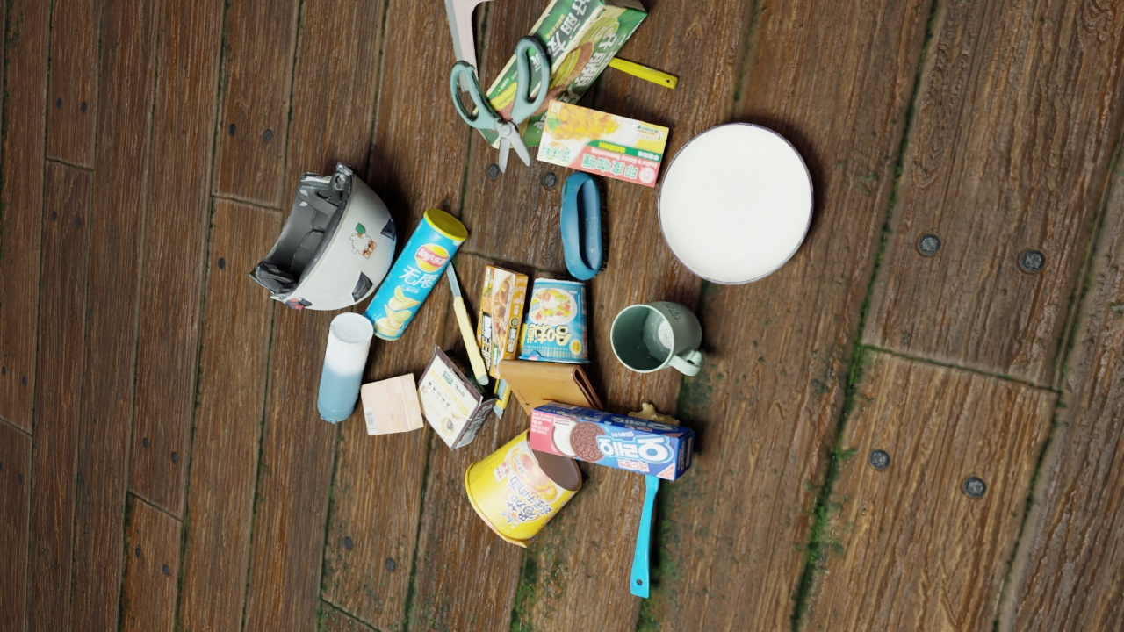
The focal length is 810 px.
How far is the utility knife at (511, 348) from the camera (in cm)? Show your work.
Edge pixels: (513, 318), (498, 418)
True span parallel to the image plane ≈ 14.8 cm
Span in the image = sqrt((513 - 498)^2 + (418 - 318)^2) = 101 px
Distance = focal length * true span / span in the image = 810 * 14.8 / 101 = 118.7 cm
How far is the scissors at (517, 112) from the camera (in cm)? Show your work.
Edge pixels: (529, 35), (529, 166)
True span parallel to the image plane ≈ 16.3 cm
Span in the image = 166 - 35 = 131 px
Distance = focal length * true span / span in the image = 810 * 16.3 / 131 = 100.8 cm
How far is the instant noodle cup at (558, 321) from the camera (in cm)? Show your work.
Edge pixels: (553, 279), (553, 362)
True span parallel to the image plane ≈ 11.2 cm
Span in the image = 362 - 279 = 83 px
Distance = focal length * true span / span in the image = 810 * 11.2 / 83 = 109.3 cm
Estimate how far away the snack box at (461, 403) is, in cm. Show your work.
Edge pixels: (436, 345), (456, 449)
True span parallel to the image plane ≈ 15.8 cm
Span in the image = sqrt((456 - 436)^2 + (449 - 345)^2) = 106 px
Distance = focal length * true span / span in the image = 810 * 15.8 / 106 = 120.7 cm
